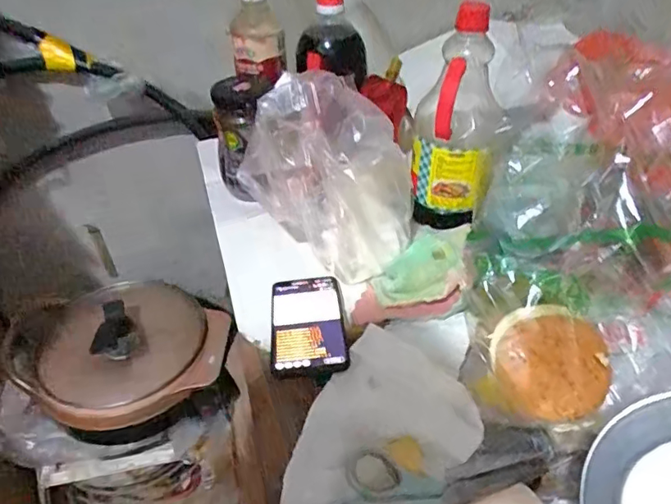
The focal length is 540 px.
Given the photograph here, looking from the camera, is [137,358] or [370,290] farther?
[137,358]

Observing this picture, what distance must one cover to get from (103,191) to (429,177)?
28.68 inches

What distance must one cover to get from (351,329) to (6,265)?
0.974 metres

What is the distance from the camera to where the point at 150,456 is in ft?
3.413

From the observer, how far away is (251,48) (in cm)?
74.9

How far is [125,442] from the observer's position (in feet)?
3.192

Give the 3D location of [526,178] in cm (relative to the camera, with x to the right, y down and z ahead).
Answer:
(15.3, -5.9, 43.2)

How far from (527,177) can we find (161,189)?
806mm

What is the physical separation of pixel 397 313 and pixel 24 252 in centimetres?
97.0

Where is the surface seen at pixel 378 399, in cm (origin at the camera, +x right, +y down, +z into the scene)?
(3.7, 12.5, 45.9)

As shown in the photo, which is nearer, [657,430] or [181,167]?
[657,430]

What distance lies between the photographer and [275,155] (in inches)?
21.10

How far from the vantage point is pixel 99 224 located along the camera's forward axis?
3.782 ft

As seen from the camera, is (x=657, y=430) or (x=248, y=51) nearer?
(x=657, y=430)

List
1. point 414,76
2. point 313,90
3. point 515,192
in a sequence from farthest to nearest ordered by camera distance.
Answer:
1. point 414,76
2. point 313,90
3. point 515,192

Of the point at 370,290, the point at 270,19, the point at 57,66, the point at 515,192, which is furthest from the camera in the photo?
the point at 57,66

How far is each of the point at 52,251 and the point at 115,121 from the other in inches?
14.94

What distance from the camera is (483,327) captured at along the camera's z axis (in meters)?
0.491

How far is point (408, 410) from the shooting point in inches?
17.86

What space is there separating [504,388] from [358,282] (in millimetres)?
200

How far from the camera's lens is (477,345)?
1.617 ft

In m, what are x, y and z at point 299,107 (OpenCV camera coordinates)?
(-0.033, -0.132, 0.494)

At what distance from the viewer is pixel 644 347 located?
47.1 cm
